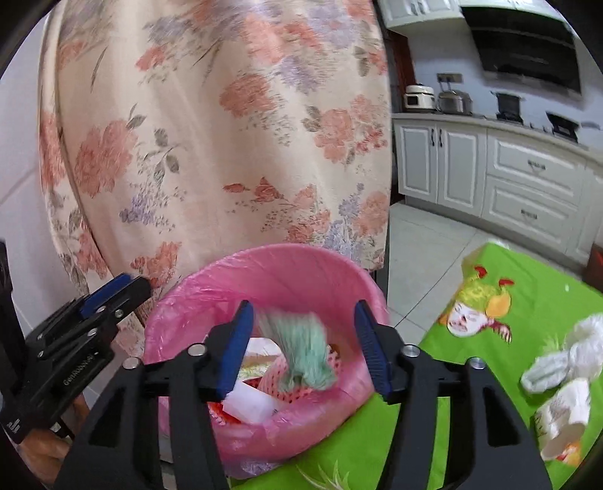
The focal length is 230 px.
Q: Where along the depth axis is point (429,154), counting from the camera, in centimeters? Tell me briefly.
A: Point (429,154) sits 141.5 centimeters from the camera.
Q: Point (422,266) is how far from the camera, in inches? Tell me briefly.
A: Measured from the camera, point (422,266) is 47.7 inches away.
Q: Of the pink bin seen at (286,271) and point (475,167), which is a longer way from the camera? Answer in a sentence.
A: Comparing how far the pink bin seen at (286,271) and point (475,167) are from the camera, the farther is point (475,167).
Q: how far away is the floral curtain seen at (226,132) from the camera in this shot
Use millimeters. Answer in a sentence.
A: Measured from the camera, the floral curtain seen at (226,132) is 305 millimeters away.
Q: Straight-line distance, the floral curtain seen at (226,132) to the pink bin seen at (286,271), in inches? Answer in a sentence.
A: Between the floral curtain seen at (226,132) and the pink bin seen at (286,271), the distance is 8.9 inches.
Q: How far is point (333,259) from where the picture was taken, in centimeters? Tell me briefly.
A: The z-distance from the camera to point (333,259) is 25.7 centimeters.
